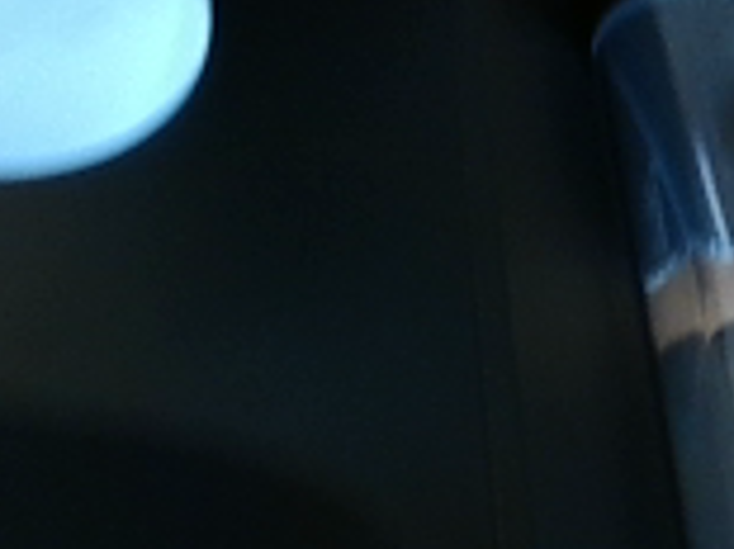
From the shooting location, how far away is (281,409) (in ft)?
0.700

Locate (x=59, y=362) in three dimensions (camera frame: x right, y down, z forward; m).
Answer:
(-0.051, 0.014, 0.237)

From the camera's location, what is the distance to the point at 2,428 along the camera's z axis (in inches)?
4.54

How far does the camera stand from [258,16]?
260 millimetres

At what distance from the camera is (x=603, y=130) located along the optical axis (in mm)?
317

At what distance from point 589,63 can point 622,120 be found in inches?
0.61

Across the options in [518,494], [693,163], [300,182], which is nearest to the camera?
[518,494]

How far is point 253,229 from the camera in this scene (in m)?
0.234

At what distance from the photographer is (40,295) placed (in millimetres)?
246

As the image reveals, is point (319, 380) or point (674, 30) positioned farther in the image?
point (674, 30)

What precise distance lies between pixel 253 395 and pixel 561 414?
0.153ft

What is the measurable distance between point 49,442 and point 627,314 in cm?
18.1

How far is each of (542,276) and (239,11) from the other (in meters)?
0.076

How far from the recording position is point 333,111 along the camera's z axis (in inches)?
9.48

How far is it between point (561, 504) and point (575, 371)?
0.108ft

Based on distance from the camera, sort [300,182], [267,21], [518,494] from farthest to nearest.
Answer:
[267,21], [300,182], [518,494]

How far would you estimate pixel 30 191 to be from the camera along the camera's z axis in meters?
0.260

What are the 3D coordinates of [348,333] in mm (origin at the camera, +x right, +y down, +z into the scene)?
(-3, 9, 216)

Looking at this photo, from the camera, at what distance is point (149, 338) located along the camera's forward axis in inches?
9.11

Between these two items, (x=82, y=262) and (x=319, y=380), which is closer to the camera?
(x=319, y=380)

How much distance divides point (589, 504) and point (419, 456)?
0.033 m

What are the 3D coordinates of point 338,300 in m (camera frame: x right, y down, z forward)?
(-0.004, 0.004, 0.220)

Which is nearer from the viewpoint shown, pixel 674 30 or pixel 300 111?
pixel 300 111
